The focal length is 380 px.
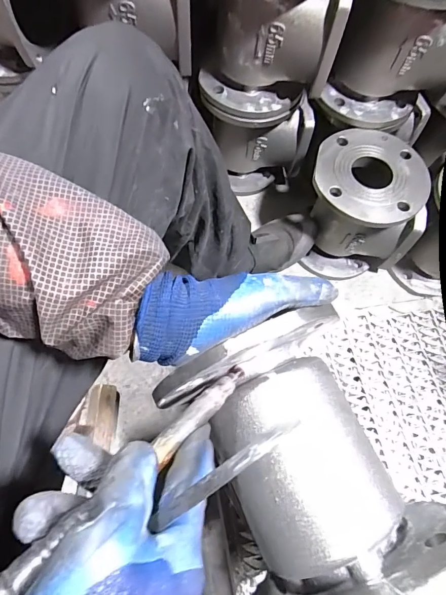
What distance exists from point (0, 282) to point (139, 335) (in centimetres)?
9.1

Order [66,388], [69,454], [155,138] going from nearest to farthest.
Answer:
[69,454], [155,138], [66,388]

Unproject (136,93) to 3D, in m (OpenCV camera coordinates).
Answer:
(-0.064, -0.149, 0.279)

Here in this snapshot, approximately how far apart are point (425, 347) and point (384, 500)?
0.267 meters

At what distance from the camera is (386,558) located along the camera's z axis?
0.263 metres

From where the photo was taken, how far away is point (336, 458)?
277 mm

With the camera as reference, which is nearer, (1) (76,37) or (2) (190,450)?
(2) (190,450)

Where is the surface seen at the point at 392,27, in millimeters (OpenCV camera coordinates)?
(220, -352, 497)

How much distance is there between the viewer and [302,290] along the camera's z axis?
0.903 feet

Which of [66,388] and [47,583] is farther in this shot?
[66,388]

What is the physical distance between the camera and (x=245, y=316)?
0.852ft

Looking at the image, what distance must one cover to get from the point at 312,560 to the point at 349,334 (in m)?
0.278

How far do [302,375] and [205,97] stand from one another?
0.506m

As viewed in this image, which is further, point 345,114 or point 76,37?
point 345,114

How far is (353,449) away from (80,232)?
0.806 ft

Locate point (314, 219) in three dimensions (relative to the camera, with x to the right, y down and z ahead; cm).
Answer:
(16.2, -13.7, 67.3)

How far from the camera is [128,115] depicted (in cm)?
28.2

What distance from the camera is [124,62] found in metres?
0.271

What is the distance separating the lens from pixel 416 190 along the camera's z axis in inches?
22.72

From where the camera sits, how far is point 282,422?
0.926ft

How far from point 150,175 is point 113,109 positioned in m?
0.058

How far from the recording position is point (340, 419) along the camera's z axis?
0.948ft

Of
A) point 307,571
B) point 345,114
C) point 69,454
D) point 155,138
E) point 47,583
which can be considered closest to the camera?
point 47,583
